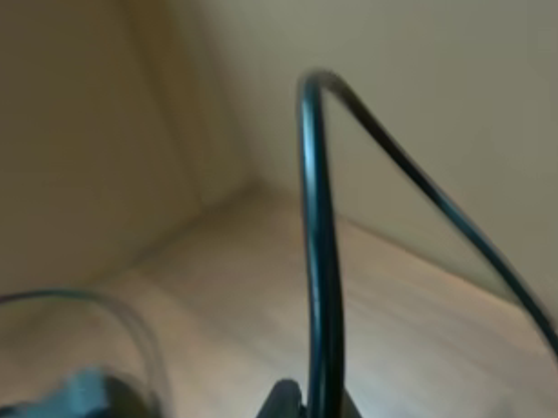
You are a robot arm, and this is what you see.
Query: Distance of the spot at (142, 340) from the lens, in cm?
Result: 82.8 centimetres or so.
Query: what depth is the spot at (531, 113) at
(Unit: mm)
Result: Depth: 525 millimetres.
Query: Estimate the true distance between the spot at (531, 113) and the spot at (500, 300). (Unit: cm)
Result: Best guess: 26.4 centimetres.
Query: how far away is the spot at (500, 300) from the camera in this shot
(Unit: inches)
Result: The spot at (500, 300) sits about 27.4 inches away.
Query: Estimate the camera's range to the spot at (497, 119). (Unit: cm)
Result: Estimated at 56.1 centimetres.
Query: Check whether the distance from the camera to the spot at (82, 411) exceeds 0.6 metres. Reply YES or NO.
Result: NO.
